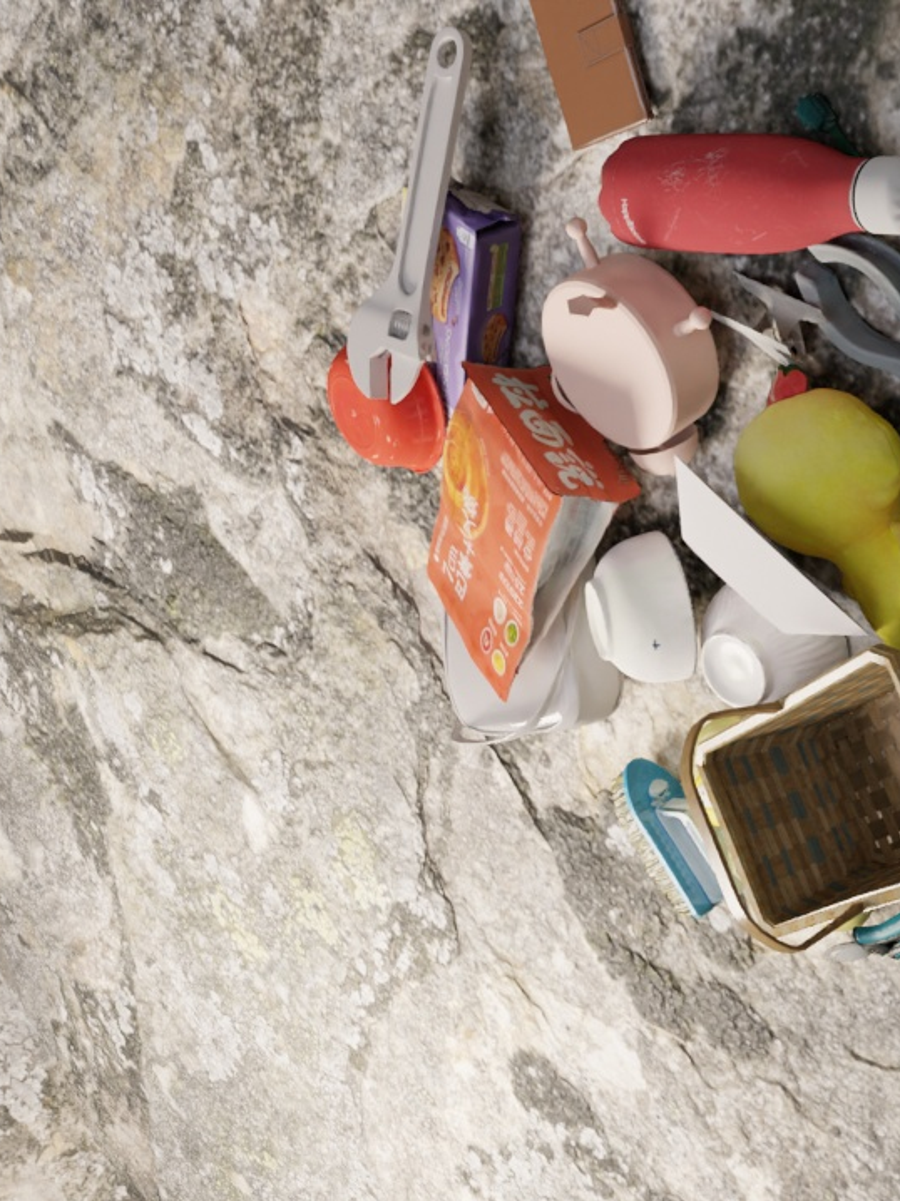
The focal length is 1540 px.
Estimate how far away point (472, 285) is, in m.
1.167
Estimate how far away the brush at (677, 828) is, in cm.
123.7
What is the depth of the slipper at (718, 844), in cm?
115.8
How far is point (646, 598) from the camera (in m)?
1.108
